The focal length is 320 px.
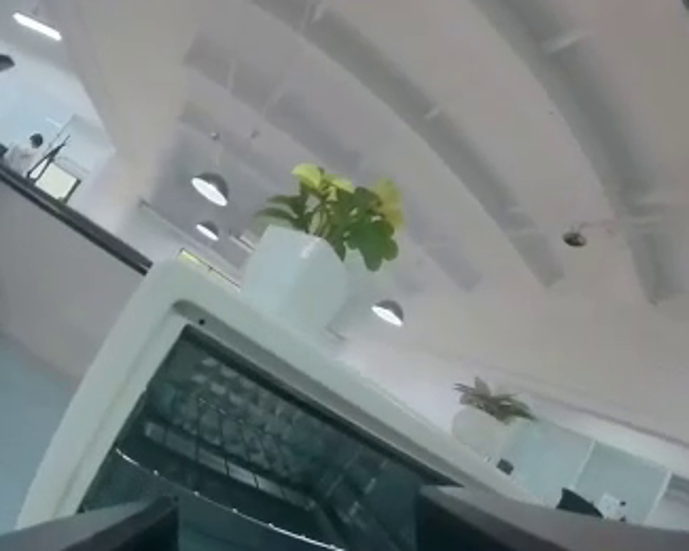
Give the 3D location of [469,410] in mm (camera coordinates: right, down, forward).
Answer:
(134, 136, 309)

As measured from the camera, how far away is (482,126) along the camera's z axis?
9.449 feet

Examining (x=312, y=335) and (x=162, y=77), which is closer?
(x=312, y=335)

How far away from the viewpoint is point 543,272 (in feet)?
12.527

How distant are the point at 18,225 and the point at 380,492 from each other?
707 mm

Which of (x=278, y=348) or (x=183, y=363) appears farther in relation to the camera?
(x=183, y=363)

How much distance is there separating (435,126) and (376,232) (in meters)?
3.343

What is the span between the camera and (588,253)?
322.7 centimetres

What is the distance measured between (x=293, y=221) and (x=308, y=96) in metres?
3.688

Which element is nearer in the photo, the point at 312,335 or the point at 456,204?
the point at 312,335

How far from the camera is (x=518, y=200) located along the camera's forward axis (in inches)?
129.45

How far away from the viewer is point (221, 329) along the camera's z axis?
0.147 meters

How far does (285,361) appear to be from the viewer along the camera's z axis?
0.158 meters

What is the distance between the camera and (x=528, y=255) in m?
3.749

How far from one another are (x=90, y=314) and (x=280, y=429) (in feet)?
1.231

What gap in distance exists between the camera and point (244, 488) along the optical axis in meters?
0.339

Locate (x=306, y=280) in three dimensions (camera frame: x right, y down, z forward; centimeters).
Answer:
(-2.7, 0.4, 23.0)
